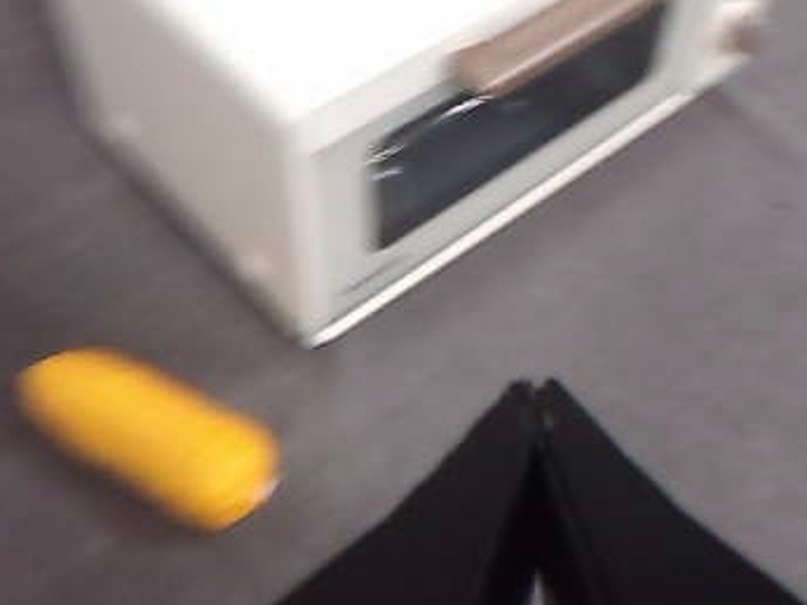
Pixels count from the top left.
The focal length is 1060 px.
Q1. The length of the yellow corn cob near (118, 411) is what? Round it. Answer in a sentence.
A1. Taking its longest dimension, the yellow corn cob near (118, 411) measures about 0.14 m.

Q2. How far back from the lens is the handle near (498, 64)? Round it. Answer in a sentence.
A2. From the look of it, the handle near (498, 64) is 0.46 m from the camera.

